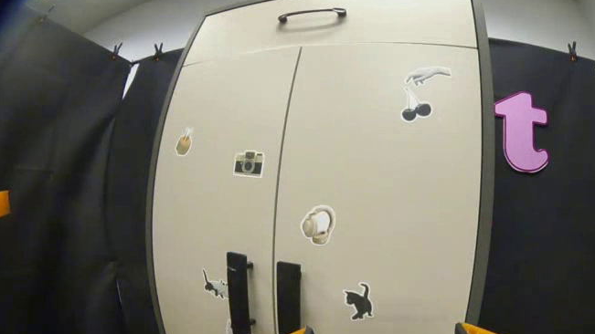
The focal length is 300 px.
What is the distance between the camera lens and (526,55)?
674 millimetres

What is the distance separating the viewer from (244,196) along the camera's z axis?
39.1 centimetres

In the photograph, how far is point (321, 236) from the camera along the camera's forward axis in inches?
13.61

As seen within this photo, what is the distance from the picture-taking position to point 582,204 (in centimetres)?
52.6

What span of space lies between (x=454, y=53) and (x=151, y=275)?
0.617 metres

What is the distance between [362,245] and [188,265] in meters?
0.270

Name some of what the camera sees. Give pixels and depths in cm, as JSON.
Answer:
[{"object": "shoe cabinet", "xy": [378, 240], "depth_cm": 32.2}]

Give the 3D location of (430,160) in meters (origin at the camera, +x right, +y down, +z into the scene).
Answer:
(0.156, -0.011, 0.318)

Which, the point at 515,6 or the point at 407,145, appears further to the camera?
the point at 515,6

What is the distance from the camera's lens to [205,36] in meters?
0.503

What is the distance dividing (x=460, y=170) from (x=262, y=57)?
34.5 centimetres

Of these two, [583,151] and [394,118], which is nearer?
[394,118]

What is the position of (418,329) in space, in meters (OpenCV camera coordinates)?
(0.137, 0.231, 0.286)

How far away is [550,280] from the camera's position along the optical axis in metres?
0.518

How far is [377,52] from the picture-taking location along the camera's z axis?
0.368 metres

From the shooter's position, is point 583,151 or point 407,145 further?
point 583,151

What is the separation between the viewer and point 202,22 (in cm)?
52.4

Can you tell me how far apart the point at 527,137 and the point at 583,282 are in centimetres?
54.2
